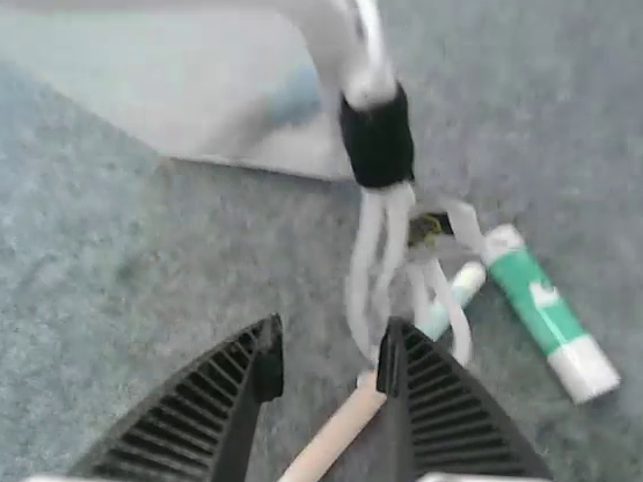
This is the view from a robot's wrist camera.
Which is the far one, pixel 488,473 or pixel 598,150?
a. pixel 488,473 b. pixel 598,150
b. pixel 598,150
What is the Euclidean distance between pixel 4,415 and pixel 488,473?
a. 24.9 cm b. 16.9 cm
a. 24.9 cm
Work out how far pixel 166,246 is from the camera's viewpoint.
a. 16.7 cm b. 28.2 cm
b. 28.2 cm
how far is it pixel 350,253 to pixel 499,322
a. 4.5 cm b. 2.5 cm c. 7.9 cm d. 14.0 cm
c. 7.9 cm
Pixel 166,246 and pixel 513,156: distance?
a. 13.3 cm b. 9.1 cm c. 19.5 cm
c. 19.5 cm
